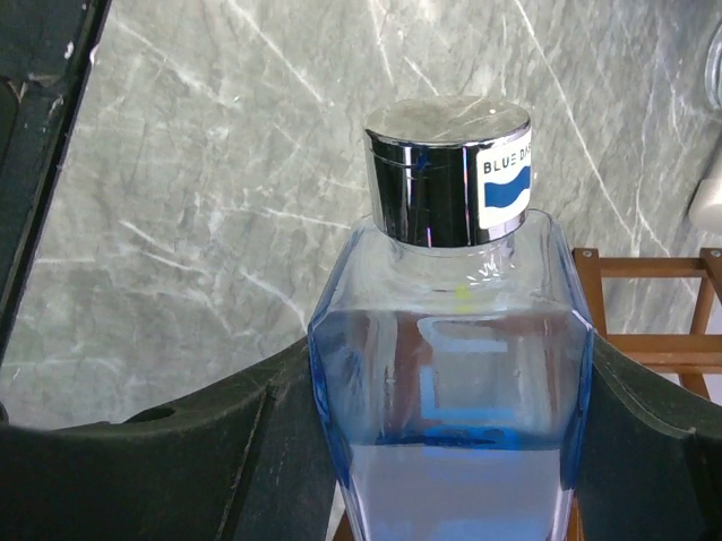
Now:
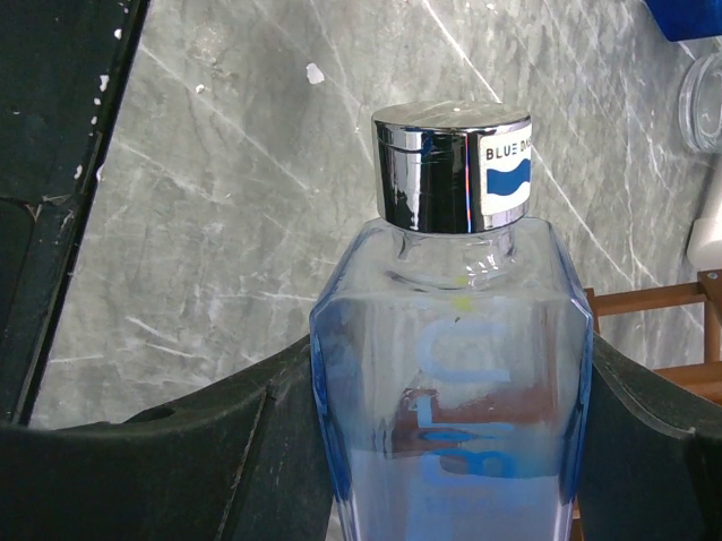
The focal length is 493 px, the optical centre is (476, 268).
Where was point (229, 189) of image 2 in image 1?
[237, 91]
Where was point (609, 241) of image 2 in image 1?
[617, 192]
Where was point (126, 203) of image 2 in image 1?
[123, 93]
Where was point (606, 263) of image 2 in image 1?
[610, 213]
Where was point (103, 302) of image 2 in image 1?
[95, 202]
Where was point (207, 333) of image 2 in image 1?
[206, 246]
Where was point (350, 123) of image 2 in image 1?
[373, 33]
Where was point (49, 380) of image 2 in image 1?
[35, 280]
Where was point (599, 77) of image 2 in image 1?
[634, 15]
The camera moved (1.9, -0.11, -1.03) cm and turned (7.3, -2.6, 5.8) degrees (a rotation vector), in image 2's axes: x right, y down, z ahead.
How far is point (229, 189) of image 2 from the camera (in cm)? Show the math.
Same point in image 1: (237, 91)
Lens distortion: small
With the camera's turn undone = (237, 91) rotated by (-7.3, 2.6, -5.8) degrees = (259, 184)
Parallax in x = 259 - 229 = 30 px
Pixels from centre = 259 - 476 = -217 px
Depth = (focal length * move right - pixels from centre * move ahead) / parallax = (493 * 1.9 - (-217) * (-1.03)) / 30 = (936.7 - 223.51) / 30 = 713.19 / 30 = 23.8 cm
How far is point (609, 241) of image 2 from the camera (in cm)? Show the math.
Same point in image 1: (617, 192)
Lens distortion: small
With the camera's turn undone = (617, 192) rotated by (-7.3, 2.6, -5.8) degrees = (634, 240)
Parallax in x = 634 - 609 = 25 px
Pixels from centre = 634 - 476 = 158 px
Depth = (focal length * move right - pixels from centre * move ahead) / parallax = (493 * 1.9 - 158 * (-1.03)) / 25 = (936.7 - (-162.74)) / 25 = 1099.44 / 25 = 44.0 cm
